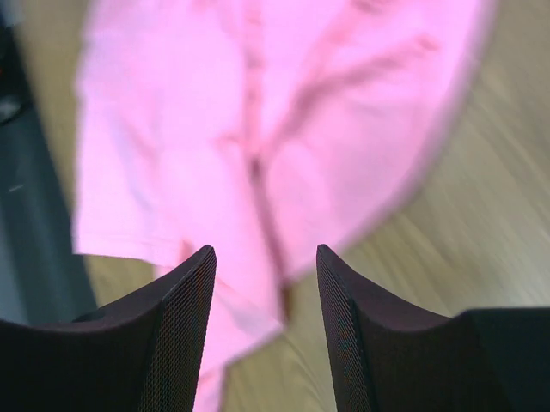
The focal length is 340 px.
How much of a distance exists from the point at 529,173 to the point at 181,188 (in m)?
0.231

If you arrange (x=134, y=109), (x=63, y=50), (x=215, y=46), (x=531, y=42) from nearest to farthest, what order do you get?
(x=531, y=42) < (x=215, y=46) < (x=134, y=109) < (x=63, y=50)

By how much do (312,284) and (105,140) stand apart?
25.0 centimetres

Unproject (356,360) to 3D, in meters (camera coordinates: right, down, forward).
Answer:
(0.017, 0.033, 0.074)

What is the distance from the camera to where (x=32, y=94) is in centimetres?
39.5

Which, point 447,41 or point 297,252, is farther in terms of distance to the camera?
point 297,252

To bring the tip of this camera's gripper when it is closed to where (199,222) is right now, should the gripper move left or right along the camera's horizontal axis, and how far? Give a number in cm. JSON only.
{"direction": "left", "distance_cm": 5.2}

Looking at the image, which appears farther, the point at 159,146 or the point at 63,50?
the point at 63,50

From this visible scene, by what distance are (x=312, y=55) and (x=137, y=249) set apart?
0.762ft

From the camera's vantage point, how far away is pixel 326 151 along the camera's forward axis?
246 millimetres

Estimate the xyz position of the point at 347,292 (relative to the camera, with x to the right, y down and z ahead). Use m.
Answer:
(0.019, 0.023, 0.092)

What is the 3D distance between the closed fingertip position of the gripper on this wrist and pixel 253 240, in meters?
0.089

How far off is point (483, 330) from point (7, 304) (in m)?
0.535

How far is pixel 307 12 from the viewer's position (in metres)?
0.249

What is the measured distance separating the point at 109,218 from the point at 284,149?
202 mm

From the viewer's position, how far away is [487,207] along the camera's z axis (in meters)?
0.208

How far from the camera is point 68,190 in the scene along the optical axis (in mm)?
369

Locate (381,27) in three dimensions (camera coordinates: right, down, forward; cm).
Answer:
(7.2, -12.5, 23.2)

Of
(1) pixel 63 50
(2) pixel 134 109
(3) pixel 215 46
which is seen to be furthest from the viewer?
(1) pixel 63 50

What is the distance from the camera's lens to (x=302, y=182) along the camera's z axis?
9.86 inches

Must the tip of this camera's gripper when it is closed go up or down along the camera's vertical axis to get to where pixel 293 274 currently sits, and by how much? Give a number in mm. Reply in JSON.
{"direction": "down", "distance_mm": 31}

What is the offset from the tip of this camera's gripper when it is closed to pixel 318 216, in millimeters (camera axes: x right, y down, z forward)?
(36, -13, 100)

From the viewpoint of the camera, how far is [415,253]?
8.88 inches

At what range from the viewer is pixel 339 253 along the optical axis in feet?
0.807

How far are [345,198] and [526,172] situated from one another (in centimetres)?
10.9

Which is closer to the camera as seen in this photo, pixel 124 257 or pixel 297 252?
pixel 297 252

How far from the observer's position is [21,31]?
1.316 feet
